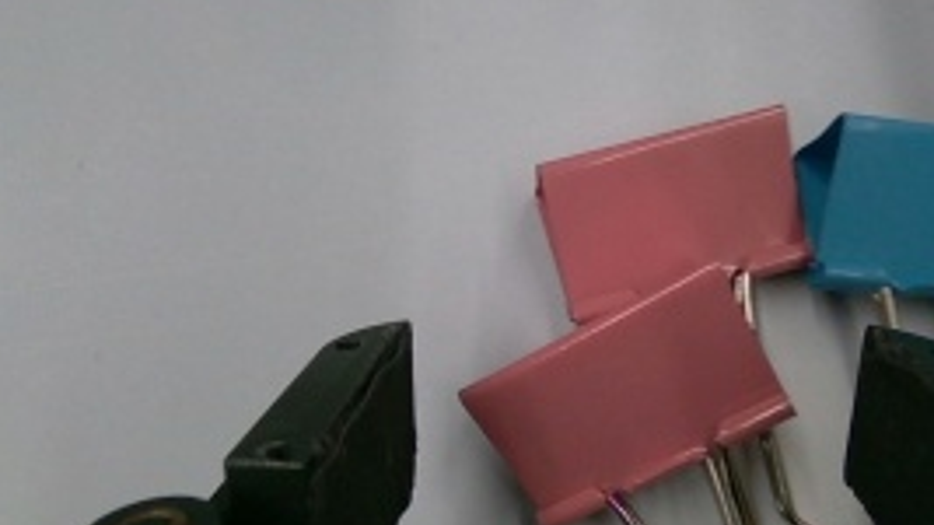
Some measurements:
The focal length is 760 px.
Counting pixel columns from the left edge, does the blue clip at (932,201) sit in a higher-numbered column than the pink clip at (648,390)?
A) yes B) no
A
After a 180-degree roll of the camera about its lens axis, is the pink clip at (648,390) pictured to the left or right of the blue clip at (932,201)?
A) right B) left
A
